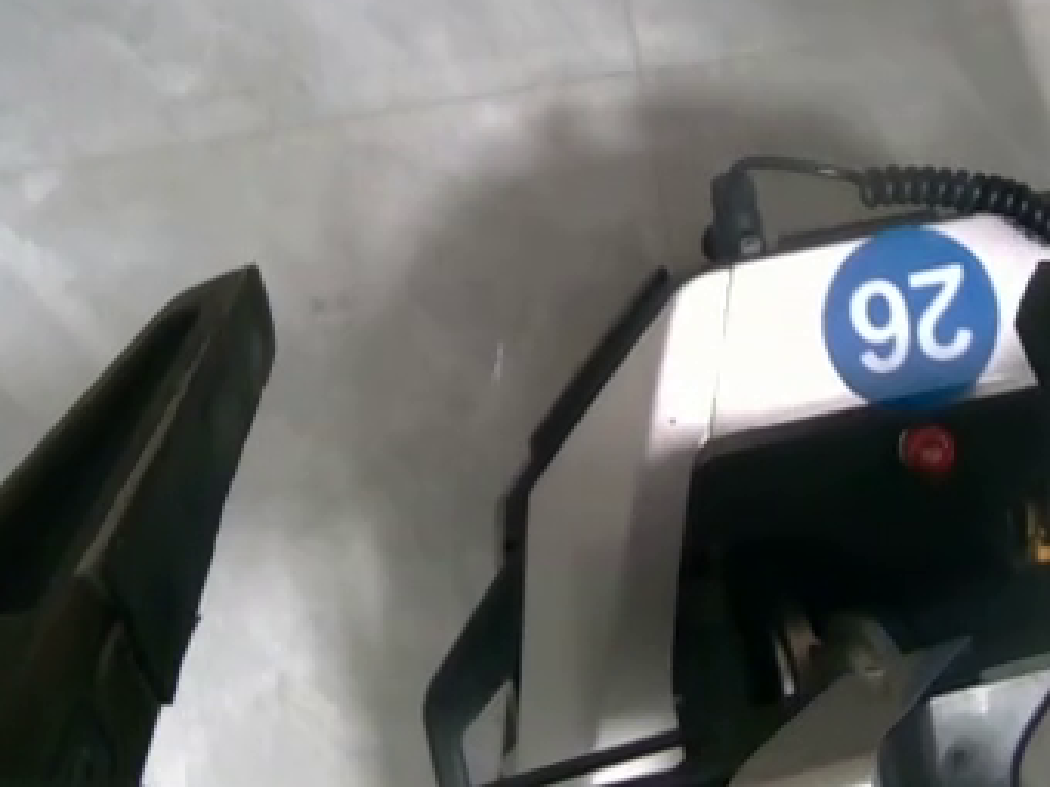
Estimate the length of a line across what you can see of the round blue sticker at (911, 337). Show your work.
Real span ≈ 9.1 cm
Edge pixels: (911, 229), (911, 402)
Span in pixels = 402 - 229 = 173 px
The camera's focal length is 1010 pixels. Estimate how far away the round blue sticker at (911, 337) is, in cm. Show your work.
Depth = focal length × real span / span in pixels = 1010 × 9.1 / 173 = 53.1 cm
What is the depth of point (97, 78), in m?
0.696
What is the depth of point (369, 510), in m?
0.751
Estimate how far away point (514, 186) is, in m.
0.736
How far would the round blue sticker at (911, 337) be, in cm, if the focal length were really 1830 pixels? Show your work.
Depth = focal length × real span / span in pixels = 1830 × 9.1 / 173 = 96.3 cm
